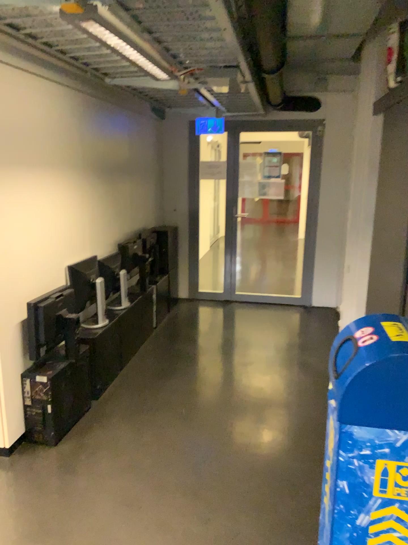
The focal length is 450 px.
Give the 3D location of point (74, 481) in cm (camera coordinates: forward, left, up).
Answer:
(233, 66, -110)

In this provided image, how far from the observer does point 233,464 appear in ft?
8.15

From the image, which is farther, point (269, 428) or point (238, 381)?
point (238, 381)

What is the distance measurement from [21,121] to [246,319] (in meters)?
3.12

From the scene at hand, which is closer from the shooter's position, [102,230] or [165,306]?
[102,230]

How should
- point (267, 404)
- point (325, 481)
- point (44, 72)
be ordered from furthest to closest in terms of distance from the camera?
point (267, 404) > point (44, 72) > point (325, 481)

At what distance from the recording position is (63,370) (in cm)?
267

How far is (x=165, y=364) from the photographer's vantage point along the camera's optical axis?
3.72 metres

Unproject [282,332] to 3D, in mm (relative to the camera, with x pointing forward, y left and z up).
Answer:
(4465, -780, -643)

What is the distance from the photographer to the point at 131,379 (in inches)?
136

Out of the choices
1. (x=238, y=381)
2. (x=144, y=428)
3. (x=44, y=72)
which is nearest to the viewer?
(x=44, y=72)

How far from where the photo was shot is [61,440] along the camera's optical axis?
2.65 meters

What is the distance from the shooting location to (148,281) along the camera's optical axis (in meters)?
4.50

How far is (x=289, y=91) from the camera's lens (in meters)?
4.31

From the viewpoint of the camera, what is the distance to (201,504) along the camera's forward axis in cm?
219

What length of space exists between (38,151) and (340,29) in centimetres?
203

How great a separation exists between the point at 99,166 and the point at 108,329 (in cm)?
126

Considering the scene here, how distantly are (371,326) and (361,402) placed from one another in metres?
0.29

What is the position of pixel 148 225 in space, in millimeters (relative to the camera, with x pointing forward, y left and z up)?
(4891, 585, 438)

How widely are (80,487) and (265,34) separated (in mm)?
2446

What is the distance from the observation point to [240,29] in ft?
6.66

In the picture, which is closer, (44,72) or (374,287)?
(44,72)

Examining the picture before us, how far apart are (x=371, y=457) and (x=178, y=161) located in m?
4.02
